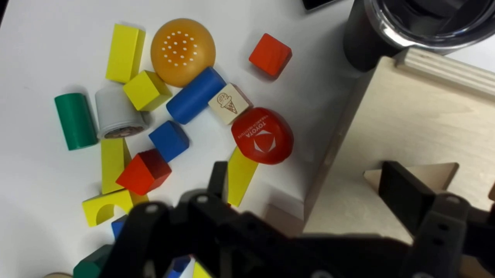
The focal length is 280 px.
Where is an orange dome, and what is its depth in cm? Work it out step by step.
Pixel: (182, 52)
Edge pixels: (154, 70), (208, 30)
Span in the image = sqrt((208 - 154)^2 + (70 - 30)^2) = 67 px
Actual span: about 6.8 cm
Distance from the camera = focal length * actual span / span in the image = 280 * 6.8 / 67 = 28.4 cm
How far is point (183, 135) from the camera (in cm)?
29.9
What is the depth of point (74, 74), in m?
0.325
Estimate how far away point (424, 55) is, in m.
0.140
